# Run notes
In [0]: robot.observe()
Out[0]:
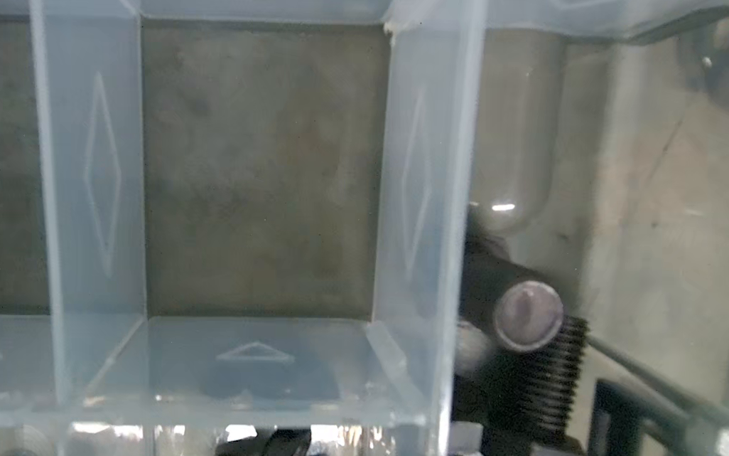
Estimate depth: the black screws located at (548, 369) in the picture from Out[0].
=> about 0.13 m
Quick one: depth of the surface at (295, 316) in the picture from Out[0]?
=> about 0.13 m
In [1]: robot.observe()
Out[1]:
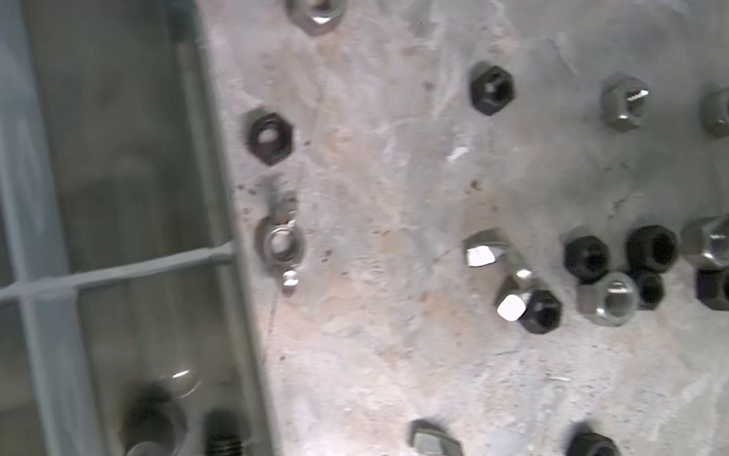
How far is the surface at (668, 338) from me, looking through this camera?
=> about 0.28 m
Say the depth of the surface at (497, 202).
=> about 0.25 m
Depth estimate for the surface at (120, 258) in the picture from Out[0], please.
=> about 0.10 m
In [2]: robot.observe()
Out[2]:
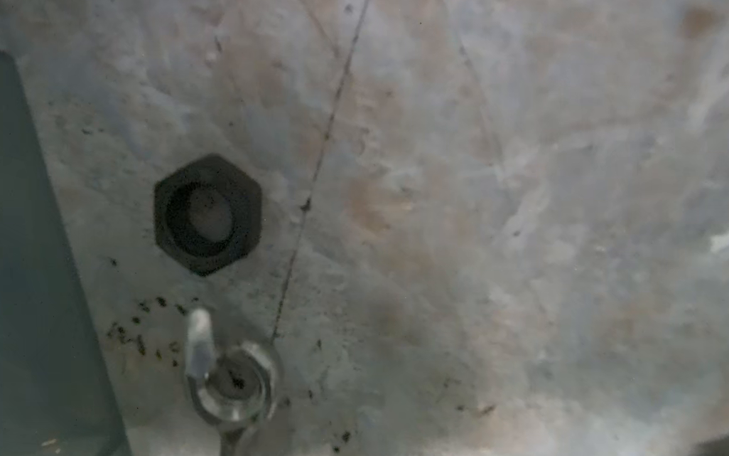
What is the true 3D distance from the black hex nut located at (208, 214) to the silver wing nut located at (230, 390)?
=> about 0.04 m
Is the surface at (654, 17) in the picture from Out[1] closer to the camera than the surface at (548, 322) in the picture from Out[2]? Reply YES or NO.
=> NO
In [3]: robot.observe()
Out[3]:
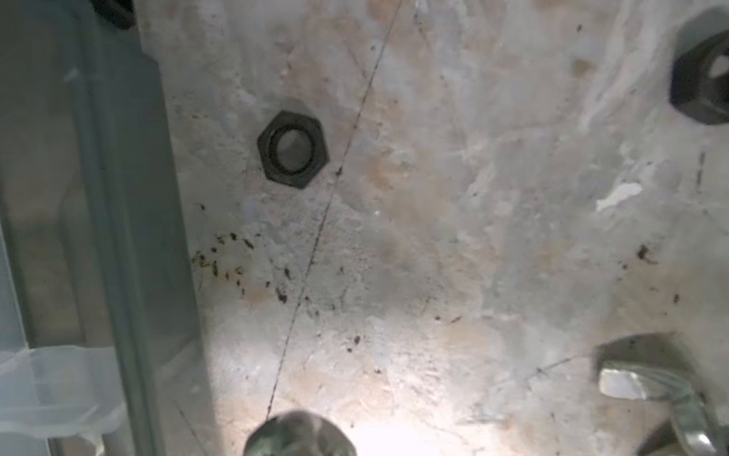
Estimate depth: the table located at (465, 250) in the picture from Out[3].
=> about 0.14 m
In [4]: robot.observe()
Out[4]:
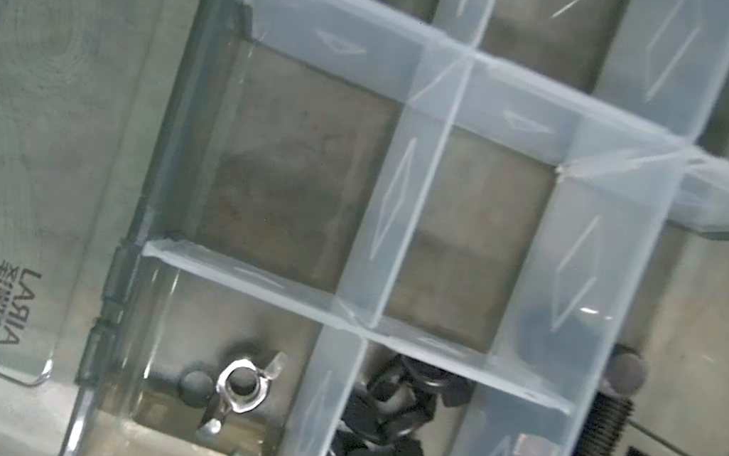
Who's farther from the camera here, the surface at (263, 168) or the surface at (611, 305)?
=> the surface at (263, 168)
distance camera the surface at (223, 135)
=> about 0.17 m
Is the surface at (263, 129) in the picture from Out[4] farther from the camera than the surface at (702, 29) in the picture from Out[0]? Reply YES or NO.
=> YES
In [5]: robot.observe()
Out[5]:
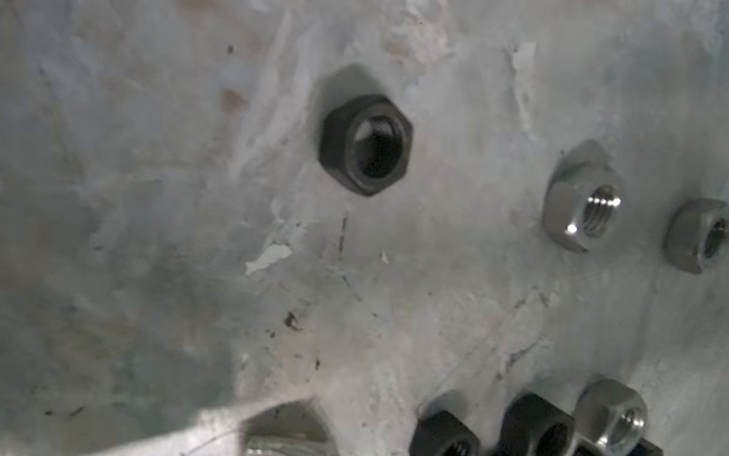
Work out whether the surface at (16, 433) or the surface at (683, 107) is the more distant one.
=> the surface at (683, 107)
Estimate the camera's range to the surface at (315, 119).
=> about 0.11 m
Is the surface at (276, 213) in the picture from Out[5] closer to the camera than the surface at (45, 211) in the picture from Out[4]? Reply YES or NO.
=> YES
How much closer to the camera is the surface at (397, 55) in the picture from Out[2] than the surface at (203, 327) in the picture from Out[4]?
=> 0.09 m
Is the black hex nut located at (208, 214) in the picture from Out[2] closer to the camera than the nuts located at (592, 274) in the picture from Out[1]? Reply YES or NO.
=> YES
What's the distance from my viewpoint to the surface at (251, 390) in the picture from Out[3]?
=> about 0.15 m
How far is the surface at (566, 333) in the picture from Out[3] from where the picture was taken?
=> about 0.14 m
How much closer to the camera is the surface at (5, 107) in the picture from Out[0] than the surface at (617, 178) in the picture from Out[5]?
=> 0.04 m
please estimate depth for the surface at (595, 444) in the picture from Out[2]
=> about 0.10 m
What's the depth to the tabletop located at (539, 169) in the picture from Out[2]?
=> about 0.09 m
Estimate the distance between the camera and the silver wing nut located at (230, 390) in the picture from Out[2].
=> about 0.10 m
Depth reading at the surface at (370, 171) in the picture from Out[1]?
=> about 0.23 m
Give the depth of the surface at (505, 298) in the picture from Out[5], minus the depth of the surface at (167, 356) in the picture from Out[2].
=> 0.06 m
